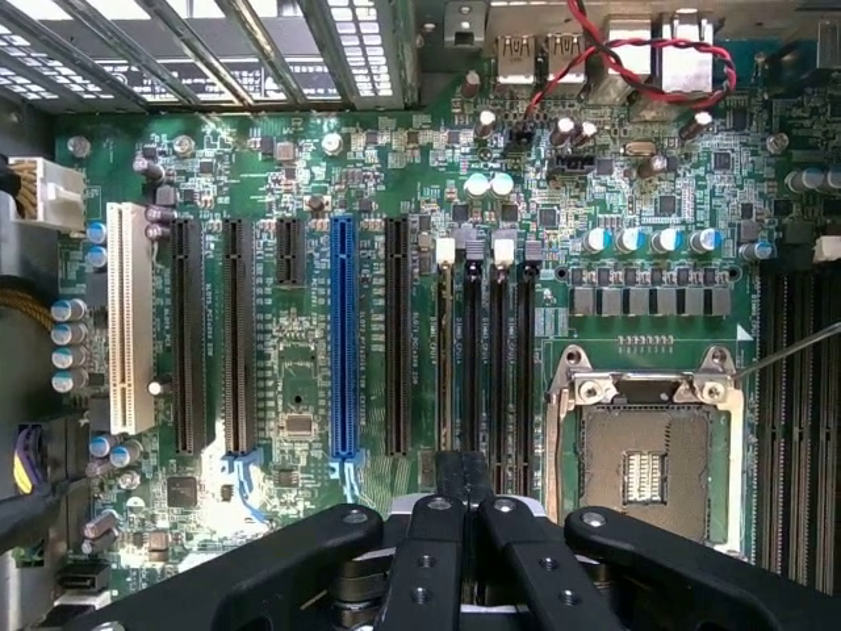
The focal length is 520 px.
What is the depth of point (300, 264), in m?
0.201
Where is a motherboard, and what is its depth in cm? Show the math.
Position in the image: (331, 299)
Endpoints: (86, 340), (759, 300)
Span in pixels = sqrt((759 - 86)^2 + (340 - 300)^2) = 674 px
Real span: about 26.7 cm
Distance = focal length * real span / span in pixels = 520 * 26.7 / 674 = 20.6 cm
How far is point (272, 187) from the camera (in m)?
0.203
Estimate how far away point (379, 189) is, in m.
0.202
